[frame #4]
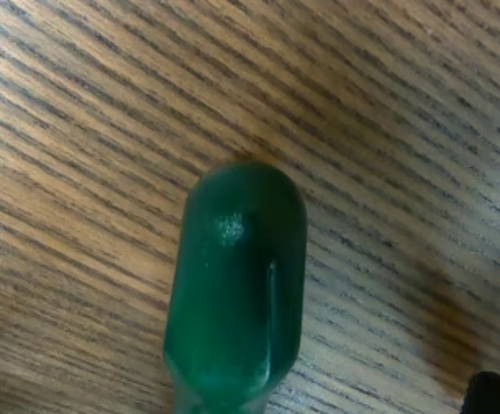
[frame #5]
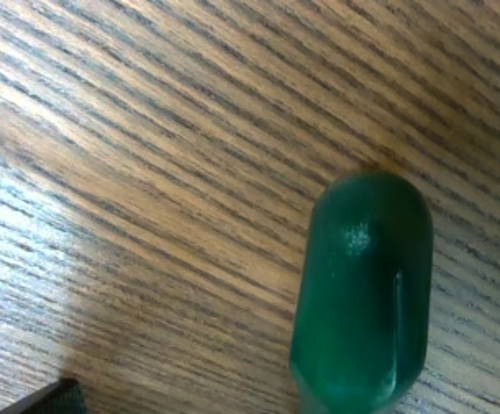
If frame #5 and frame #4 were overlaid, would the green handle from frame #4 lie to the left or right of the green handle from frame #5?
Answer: Left
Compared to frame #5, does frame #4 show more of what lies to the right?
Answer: Yes
